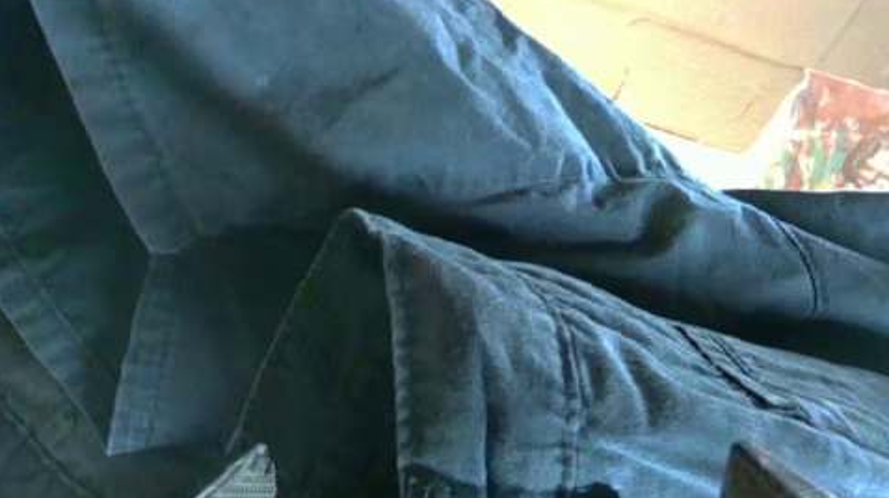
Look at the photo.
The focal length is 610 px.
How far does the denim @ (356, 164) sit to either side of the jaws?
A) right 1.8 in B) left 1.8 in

B

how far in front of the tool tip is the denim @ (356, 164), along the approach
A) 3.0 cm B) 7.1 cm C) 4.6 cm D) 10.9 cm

D

